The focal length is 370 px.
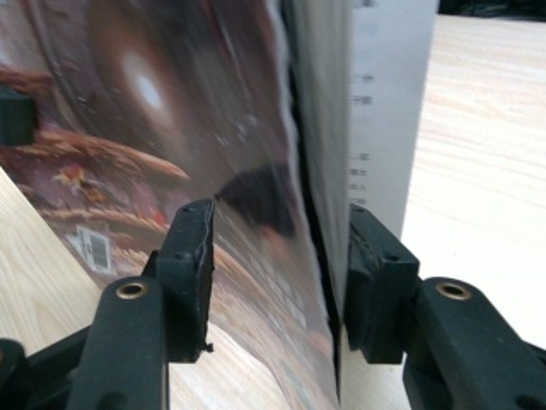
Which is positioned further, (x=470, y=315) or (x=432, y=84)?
(x=432, y=84)

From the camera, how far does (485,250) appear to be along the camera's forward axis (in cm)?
23.2

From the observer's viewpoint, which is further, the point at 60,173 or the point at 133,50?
the point at 60,173

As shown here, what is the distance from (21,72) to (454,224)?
248 millimetres

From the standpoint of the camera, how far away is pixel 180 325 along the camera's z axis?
2.91 inches

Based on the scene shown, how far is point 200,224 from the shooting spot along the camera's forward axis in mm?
87

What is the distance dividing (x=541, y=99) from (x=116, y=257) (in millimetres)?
352

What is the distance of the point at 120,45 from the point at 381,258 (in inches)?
3.54

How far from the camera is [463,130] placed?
0.31m

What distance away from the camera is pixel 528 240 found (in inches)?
9.20

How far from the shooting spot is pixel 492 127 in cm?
31.1

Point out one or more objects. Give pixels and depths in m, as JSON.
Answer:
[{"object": "magazine", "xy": [157, 110], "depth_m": 0.113}]

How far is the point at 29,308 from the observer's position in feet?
0.79

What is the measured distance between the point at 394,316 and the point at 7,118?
0.477 ft

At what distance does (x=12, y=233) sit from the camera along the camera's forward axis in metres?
0.30

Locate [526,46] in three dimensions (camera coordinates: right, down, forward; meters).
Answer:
(0.248, -0.156, 0.390)

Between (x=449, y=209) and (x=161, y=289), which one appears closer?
(x=161, y=289)

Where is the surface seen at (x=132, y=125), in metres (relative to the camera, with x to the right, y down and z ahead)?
(-0.049, -0.028, 0.125)
